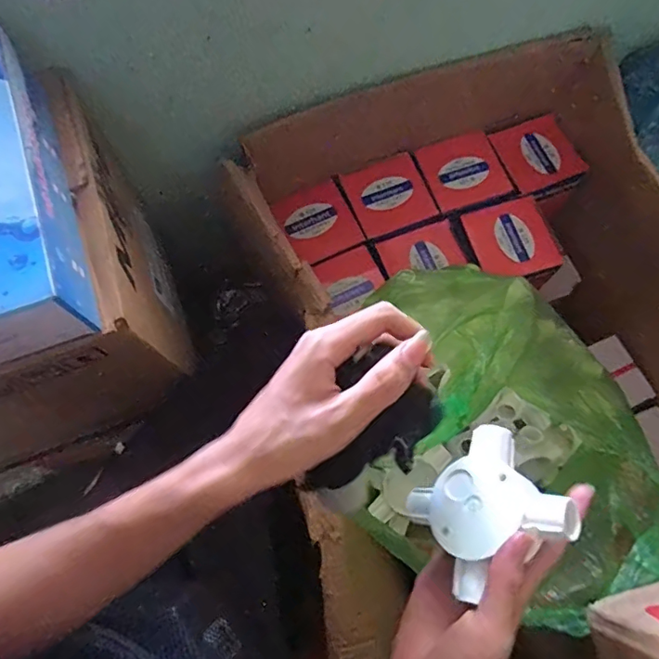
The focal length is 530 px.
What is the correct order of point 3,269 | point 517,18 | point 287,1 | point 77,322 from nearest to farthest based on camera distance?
point 3,269, point 77,322, point 287,1, point 517,18

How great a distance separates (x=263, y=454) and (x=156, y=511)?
0.229 ft

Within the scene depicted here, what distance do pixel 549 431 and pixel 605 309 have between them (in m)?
0.339

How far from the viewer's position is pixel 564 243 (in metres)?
0.921

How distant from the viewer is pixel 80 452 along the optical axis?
2.354 feet

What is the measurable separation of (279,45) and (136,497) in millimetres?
505

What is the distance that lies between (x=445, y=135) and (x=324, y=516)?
0.594m

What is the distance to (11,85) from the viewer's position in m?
0.436

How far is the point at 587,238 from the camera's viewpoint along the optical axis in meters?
0.897

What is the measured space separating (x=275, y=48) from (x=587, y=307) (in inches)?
26.71

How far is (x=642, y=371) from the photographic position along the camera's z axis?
0.890 m

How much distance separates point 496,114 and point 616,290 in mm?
363

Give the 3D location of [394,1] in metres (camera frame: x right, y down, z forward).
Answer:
(0.074, -0.371, 0.593)

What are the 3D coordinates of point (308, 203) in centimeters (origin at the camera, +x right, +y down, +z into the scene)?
(-3.1, -19.0, 79.2)

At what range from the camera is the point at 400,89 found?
0.717 m

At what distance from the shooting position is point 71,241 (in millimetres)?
431

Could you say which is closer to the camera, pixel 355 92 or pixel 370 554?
pixel 370 554

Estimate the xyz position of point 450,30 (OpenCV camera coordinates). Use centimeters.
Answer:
(15.1, -37.3, 65.5)

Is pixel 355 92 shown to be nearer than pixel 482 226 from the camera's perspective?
Yes

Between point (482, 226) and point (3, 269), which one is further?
point (482, 226)

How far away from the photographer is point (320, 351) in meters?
0.286

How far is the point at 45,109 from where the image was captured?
49.9 cm

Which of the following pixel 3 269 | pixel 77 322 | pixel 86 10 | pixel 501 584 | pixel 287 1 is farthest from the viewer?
pixel 287 1
